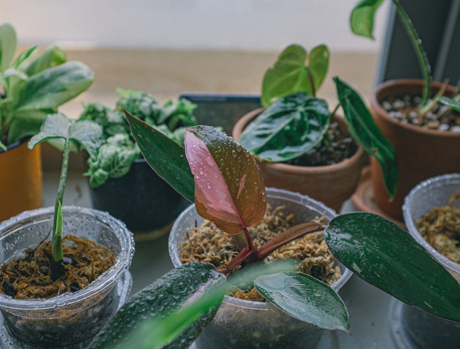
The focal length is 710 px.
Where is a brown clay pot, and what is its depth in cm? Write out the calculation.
Position in the image: (311, 176)
Endpoints: (232, 135), (354, 188)
Apparent size = sqrt((354 - 232)**2 + (188 - 135)**2) = 133 px
True size ~ 10.1 cm
Depth = focal length * true size / apparent size = 710 * 10.1 / 133 = 53.9 cm
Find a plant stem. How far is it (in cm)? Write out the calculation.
Position in the image: (60, 188)
Endpoints: (55, 261), (67, 138)
Apparent size = sqrt((67 - 55)**2 + (261 - 138)**2) = 124 px
True size ~ 7.4 cm
Depth = focal length * true size / apparent size = 710 * 7.4 / 124 = 42.4 cm
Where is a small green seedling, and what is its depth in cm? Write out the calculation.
Position in the image: (69, 137)
Endpoints: (54, 278), (69, 119)
Apparent size = sqrt((69 - 54)**2 + (278 - 119)**2) = 160 px
True size ~ 9.8 cm
Depth = focal length * true size / apparent size = 710 * 9.8 / 160 = 43.5 cm
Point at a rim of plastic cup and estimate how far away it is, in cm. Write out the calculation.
Position in the image: (270, 194)
Endpoints: (169, 248), (336, 215)
Apparent size = sqrt((336 - 169)**2 + (248 - 215)**2) = 170 px
True size ~ 11.5 cm
Depth = focal length * true size / apparent size = 710 * 11.5 / 170 = 48.0 cm
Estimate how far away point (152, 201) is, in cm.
54.8
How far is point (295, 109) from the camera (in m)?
0.554
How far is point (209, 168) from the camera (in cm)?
40.6
